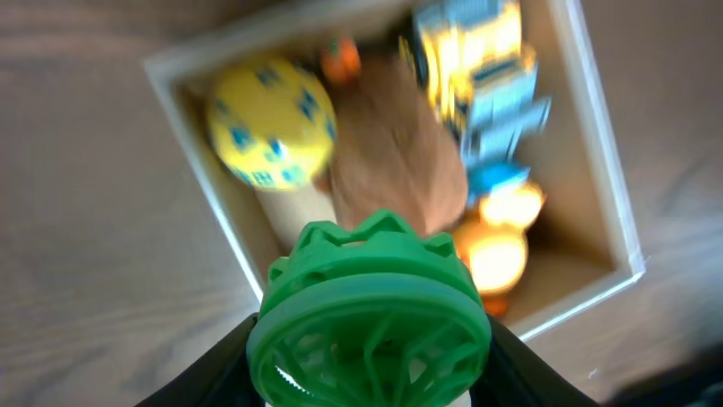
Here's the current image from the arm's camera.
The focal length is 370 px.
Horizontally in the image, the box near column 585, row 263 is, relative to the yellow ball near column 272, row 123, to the right.
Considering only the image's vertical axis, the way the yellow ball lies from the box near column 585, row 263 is up.
